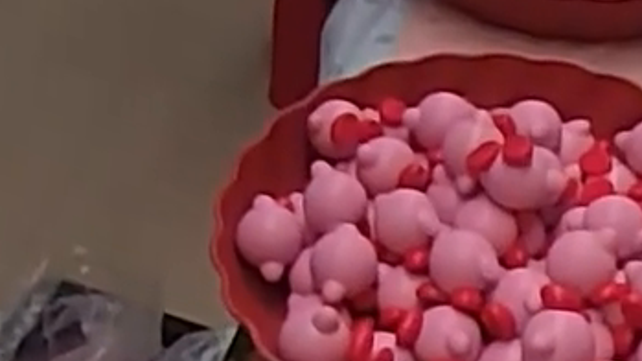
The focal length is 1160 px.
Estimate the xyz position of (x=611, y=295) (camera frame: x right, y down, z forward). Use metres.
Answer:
(0.123, 0.049, 0.482)

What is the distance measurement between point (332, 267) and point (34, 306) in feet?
2.923

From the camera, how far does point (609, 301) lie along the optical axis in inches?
19.03

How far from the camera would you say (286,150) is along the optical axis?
22.49 inches

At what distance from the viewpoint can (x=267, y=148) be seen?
57.2 centimetres

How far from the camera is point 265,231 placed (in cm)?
53.3

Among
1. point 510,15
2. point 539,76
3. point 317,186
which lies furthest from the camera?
point 510,15

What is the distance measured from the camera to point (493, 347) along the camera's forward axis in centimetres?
48.1

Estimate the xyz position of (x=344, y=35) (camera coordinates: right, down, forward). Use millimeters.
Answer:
(15, -90, 726)

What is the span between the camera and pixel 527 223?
537mm

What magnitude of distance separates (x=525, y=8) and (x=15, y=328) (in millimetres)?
848

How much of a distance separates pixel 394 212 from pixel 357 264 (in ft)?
0.098

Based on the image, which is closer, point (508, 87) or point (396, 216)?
point (396, 216)

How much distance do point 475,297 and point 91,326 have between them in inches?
34.21

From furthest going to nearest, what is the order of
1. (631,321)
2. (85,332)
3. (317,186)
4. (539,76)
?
1. (85,332)
2. (539,76)
3. (317,186)
4. (631,321)

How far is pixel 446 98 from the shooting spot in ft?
1.843

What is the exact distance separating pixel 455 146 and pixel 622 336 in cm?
12.2

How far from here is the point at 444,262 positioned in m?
0.498

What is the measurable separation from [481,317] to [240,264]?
111mm

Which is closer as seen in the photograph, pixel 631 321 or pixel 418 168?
pixel 631 321

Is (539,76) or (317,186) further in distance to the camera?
(539,76)

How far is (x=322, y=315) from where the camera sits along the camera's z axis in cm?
47.2

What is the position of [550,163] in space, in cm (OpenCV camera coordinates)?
(10.4, -0.8, 51.9)
